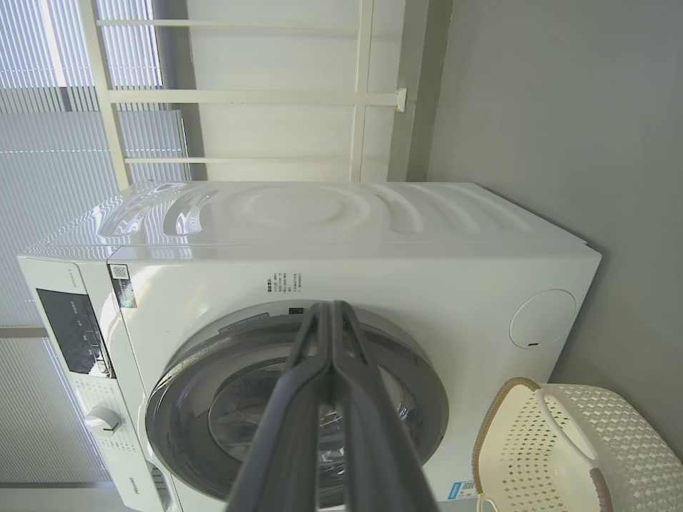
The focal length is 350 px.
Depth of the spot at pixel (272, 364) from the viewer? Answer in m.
It's 0.484m away.

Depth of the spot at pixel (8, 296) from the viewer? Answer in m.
It's 1.085m away.

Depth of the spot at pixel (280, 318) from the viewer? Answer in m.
It's 0.424m away.

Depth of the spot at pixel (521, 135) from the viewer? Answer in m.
It's 0.647m away.

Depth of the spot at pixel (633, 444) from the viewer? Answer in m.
It's 0.399m away.

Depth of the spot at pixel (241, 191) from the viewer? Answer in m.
It's 0.608m away.

